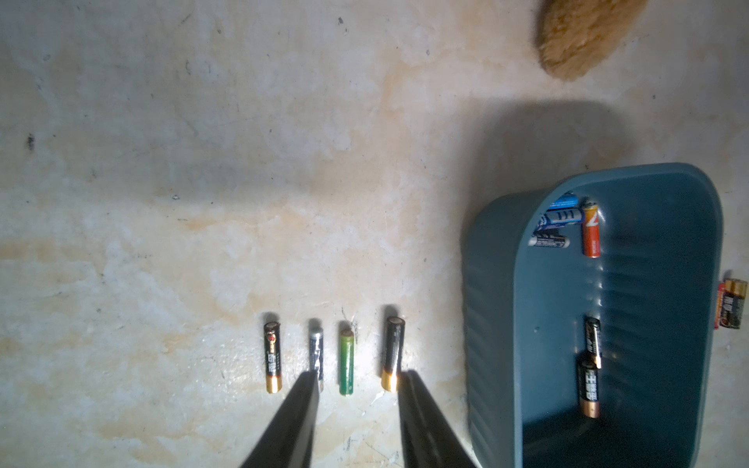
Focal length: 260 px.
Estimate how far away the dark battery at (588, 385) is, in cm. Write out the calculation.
Physical size ≈ 5.3 cm
Opposite edges: (587, 354), (589, 416)
Size in pixels = √((589 − 587)² + (416 − 354)²) = 62 px
Distance = focal length × physical size / size in pixels = 260 × 5.3 / 62 = 22.2 cm
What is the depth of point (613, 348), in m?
0.234
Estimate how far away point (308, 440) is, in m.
0.063
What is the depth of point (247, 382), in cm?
17.9
